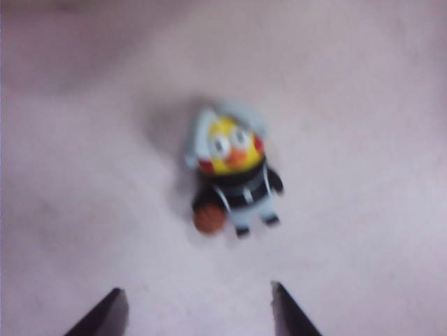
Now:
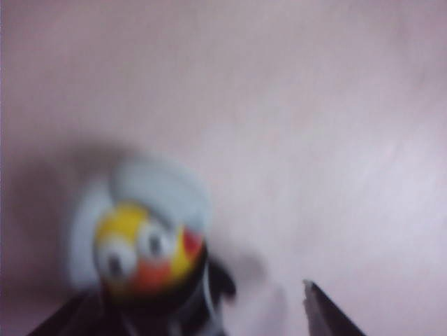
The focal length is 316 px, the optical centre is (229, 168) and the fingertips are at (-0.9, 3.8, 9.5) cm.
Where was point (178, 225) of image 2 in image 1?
[251, 132]
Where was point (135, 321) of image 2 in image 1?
[223, 188]
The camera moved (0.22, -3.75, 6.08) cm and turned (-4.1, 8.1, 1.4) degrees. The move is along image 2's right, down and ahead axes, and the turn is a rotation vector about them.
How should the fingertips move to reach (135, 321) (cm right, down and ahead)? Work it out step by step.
Same point in image 1: (223, 188)
Lens distortion: small
Without the rotation = (223, 188) rotated by (4.1, -8.1, -1.4) degrees = (178, 166)
Shift in y = 166 - 321 = -155 px
Pixels from centre = 166 - 168 = -2 px
Depth = (focal length · move down - pixels from centre · move ahead) / shift = (316 · (-3.75) - (-2) · 6.08) / (-155) = (-1185 - (-12.16)) / (-155) = -1172.84 / (-155) = 7.6 cm
Right of the camera = (x - centre x) · depth / focal length = (135 - 229) · 7.6 / 316 = -2.3 cm
Down from the camera = (y - centre y) · depth / focal length = (321 - 168) · 7.6 / 316 = 3.7 cm
From the fingertips = (right, down, depth) - fingertips = (-2.3, 3.7, 7.6) - (-0.9, 3.8, 9.5) = (-1.4, -0.1, -1.9) cm
Between the fingers? maybe
